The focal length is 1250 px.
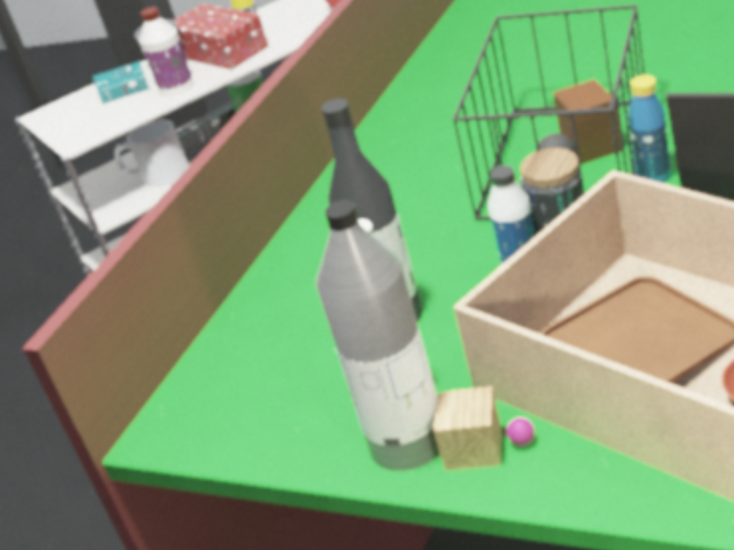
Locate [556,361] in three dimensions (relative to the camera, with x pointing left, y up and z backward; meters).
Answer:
(-0.195, -0.088, -1.277)

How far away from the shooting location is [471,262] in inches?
64.27

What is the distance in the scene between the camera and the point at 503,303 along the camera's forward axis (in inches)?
55.49

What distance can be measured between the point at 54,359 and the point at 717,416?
28.01 inches

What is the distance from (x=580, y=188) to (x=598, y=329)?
0.737ft

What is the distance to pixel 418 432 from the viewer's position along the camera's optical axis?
1.317 meters

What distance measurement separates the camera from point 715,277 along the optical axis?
1473mm

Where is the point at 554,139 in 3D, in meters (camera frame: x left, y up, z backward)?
(-0.260, 0.188, -1.728)

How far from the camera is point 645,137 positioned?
1635 millimetres

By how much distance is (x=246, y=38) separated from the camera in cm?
234.0

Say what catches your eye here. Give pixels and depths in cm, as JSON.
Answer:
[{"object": "bottle", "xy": [509, 212], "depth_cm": 152.8}]

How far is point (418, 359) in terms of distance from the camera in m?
1.284

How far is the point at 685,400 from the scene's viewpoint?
3.822ft
